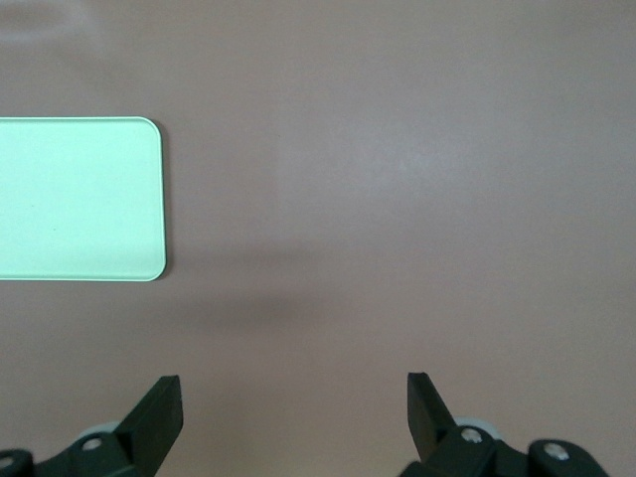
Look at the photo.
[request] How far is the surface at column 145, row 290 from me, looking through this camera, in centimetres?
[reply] 65.0
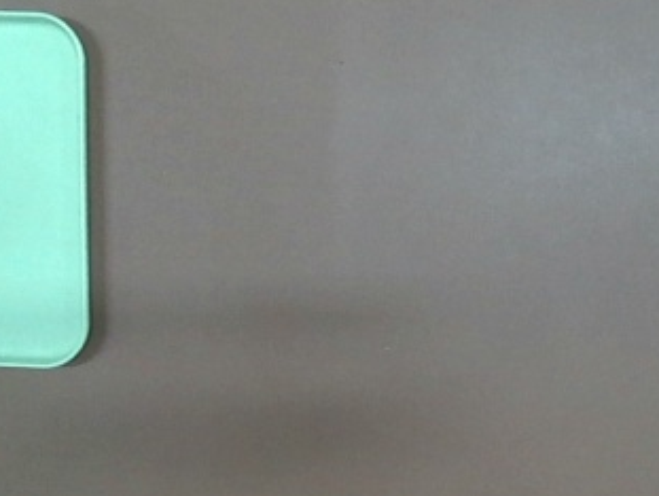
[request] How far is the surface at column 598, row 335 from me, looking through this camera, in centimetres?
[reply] 60.1
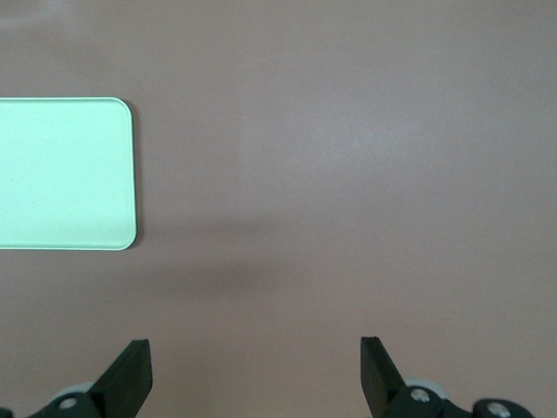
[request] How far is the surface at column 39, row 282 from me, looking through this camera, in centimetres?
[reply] 66.2
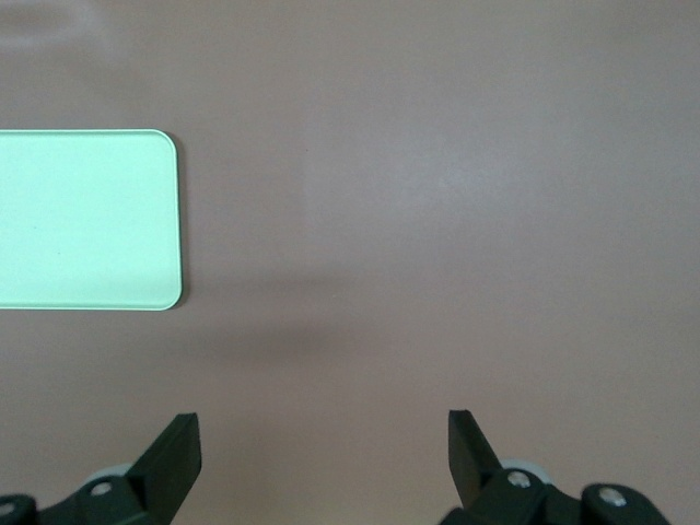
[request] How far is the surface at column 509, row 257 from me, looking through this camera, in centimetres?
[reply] 61.9
